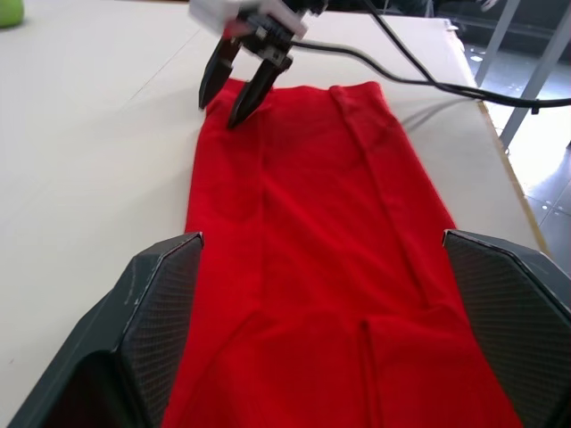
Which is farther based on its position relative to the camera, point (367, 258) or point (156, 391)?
point (367, 258)

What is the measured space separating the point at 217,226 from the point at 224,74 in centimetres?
16.9

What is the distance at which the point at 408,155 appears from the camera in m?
0.32

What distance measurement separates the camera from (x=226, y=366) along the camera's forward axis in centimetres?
18.8

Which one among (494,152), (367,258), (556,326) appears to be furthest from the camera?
(494,152)

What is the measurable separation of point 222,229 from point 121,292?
19.6 cm

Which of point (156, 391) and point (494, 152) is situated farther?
point (494, 152)

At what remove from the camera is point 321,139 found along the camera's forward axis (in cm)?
34.5

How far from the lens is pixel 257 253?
0.24m

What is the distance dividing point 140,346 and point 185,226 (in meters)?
0.21

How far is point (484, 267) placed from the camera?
8.1 cm

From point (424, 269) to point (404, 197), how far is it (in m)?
0.07

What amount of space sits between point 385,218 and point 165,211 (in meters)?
0.17

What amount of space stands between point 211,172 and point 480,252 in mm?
252

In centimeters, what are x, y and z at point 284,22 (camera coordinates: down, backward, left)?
(-15.8, -29.0, 0.1)

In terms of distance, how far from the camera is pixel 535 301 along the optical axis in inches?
2.54

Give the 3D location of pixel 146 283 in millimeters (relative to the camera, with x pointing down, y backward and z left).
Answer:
(13, -67, 27)

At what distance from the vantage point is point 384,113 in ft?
1.20

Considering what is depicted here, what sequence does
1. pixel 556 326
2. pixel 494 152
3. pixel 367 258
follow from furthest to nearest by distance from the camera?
1. pixel 494 152
2. pixel 367 258
3. pixel 556 326

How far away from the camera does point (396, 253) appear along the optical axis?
0.799ft

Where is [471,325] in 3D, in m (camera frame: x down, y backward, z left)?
(0.028, -0.086, -0.046)

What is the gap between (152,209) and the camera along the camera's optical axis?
280 millimetres
